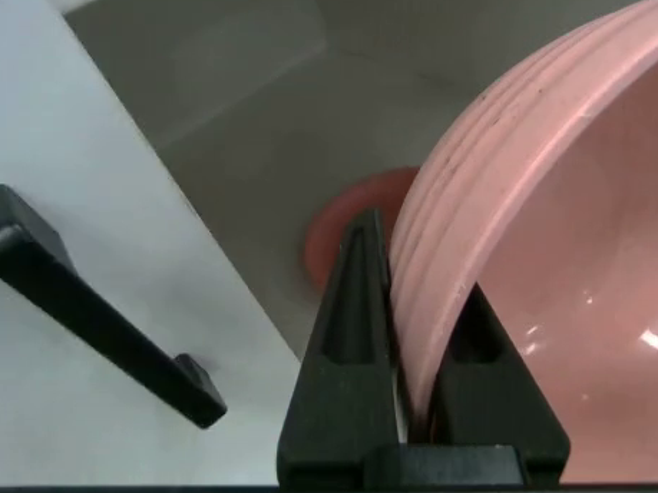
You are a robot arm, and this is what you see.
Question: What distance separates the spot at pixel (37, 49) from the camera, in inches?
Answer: 3.5 in

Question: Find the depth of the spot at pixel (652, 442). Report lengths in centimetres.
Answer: 14.6 cm

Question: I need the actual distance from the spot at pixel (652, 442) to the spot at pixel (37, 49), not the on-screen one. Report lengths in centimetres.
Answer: 19.5 cm

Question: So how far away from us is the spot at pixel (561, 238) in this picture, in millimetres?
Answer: 143 mm

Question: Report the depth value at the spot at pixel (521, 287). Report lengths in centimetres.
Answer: 14.6 cm

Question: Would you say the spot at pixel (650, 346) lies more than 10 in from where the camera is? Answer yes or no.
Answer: no

